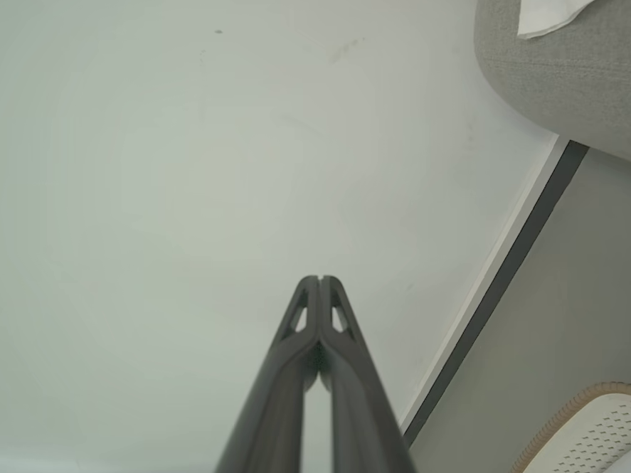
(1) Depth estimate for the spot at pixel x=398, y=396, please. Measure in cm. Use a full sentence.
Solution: The spot at pixel x=398, y=396 has a depth from the camera of 78.8 centimetres.
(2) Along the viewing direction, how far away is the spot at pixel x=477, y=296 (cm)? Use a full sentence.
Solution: Along the camera's viewing axis, the spot at pixel x=477, y=296 is 67.6 centimetres out.
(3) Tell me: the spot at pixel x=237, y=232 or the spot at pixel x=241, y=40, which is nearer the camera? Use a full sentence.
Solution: Between the spot at pixel x=237, y=232 and the spot at pixel x=241, y=40, the one closer to the camera is the spot at pixel x=241, y=40.
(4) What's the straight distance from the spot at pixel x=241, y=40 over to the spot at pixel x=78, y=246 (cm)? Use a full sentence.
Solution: The 3D distance between the spot at pixel x=241, y=40 and the spot at pixel x=78, y=246 comes to 41.9 centimetres.
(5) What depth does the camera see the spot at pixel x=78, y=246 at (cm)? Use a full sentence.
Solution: Seen from the camera, the spot at pixel x=78, y=246 lies at a depth of 58.4 centimetres.
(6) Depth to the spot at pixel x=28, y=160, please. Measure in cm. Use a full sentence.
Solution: The distance from the camera to the spot at pixel x=28, y=160 is 52.0 centimetres.
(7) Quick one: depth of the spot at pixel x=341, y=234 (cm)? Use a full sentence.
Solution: The estimated depth of the spot at pixel x=341, y=234 from the camera is 60.3 centimetres.
